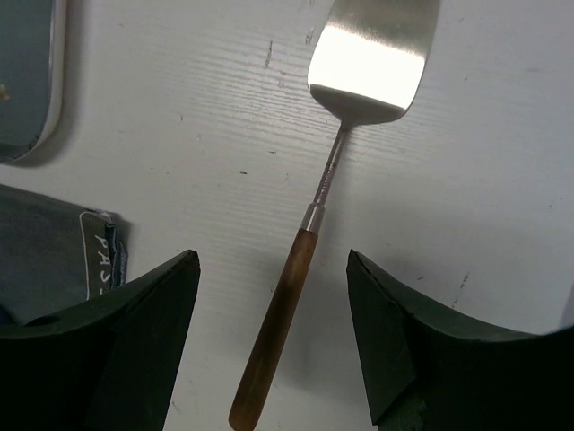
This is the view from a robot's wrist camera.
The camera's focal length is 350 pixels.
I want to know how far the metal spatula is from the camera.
~18.9 cm
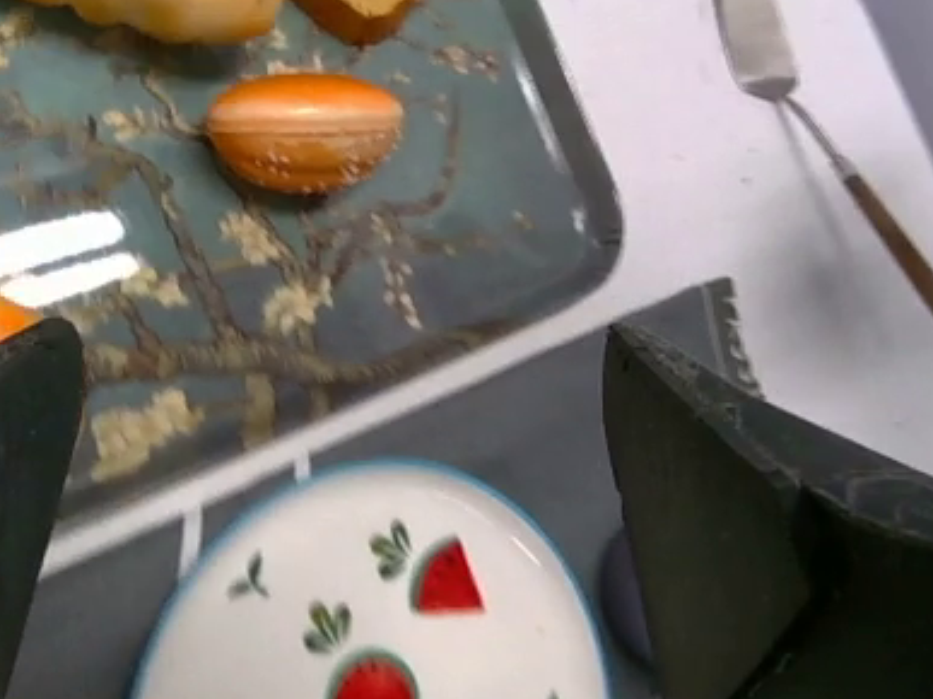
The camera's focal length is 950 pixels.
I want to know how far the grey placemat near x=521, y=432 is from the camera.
~42.7 cm
